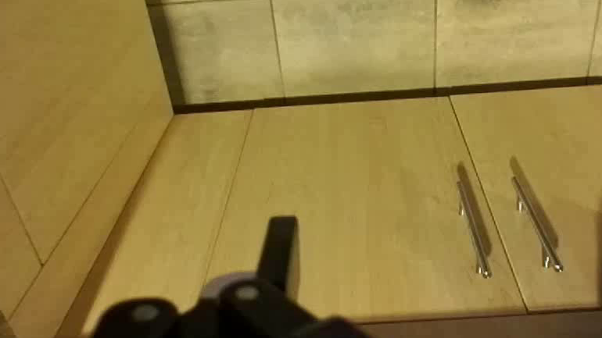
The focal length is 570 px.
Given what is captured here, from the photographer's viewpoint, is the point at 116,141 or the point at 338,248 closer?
the point at 338,248

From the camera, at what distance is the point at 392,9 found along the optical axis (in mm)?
1210

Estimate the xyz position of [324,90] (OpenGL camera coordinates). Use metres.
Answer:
(0.056, 0.180, -1.322)

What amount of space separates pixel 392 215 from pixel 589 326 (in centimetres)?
31.7

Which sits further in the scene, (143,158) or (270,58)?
(270,58)

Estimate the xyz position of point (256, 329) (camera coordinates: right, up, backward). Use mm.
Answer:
(-8, -29, -104)

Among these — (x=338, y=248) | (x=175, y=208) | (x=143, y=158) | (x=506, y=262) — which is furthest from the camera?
(x=143, y=158)

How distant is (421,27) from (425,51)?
54 millimetres

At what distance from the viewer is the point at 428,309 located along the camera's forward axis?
0.69 meters

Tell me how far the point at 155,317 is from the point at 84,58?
85.0cm

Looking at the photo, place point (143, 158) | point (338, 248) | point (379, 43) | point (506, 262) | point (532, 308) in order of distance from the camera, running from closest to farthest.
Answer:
point (532, 308)
point (506, 262)
point (338, 248)
point (143, 158)
point (379, 43)

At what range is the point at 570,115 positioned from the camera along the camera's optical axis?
107.0cm

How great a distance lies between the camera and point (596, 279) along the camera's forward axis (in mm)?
700

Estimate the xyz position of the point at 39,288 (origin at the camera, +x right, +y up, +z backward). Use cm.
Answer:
(-30.9, -14.3, -70.8)

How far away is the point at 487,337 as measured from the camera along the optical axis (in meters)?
0.65

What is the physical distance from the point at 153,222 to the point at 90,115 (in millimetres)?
186

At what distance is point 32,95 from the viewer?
2.416 ft

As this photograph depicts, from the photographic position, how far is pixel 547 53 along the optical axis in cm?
123.3

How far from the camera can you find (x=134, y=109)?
1.05 meters

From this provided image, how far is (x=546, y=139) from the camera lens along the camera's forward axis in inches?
39.56

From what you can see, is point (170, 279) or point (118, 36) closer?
point (170, 279)

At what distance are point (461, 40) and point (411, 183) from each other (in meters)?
0.46

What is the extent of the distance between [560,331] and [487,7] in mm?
771
